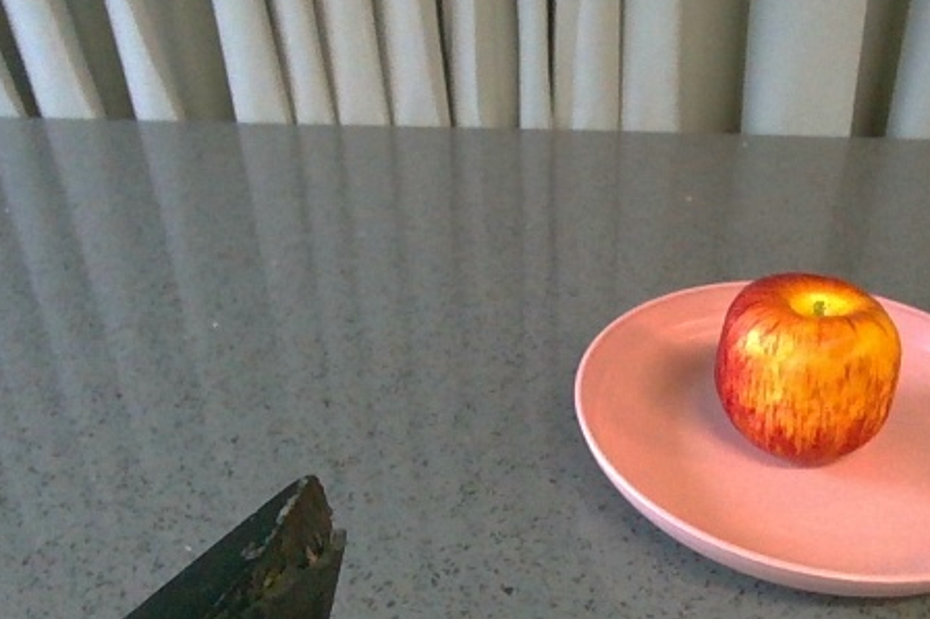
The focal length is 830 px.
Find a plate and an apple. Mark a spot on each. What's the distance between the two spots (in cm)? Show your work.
Plate: pixel (901, 518), depth: about 30.9 cm
Apple: pixel (804, 366), depth: about 30.1 cm
Difference across the image: about 6.9 cm
Depth difference = 30.9 - 30.1 = 0.8 cm
Straight-line distance = sqrt(difference across the image^2 + depth difference^2) = sqrt(6.9^2 + 0.8^2) = 6.9 cm
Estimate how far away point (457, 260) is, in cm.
50.4
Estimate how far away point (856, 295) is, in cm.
32.7
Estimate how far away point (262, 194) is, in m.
0.59
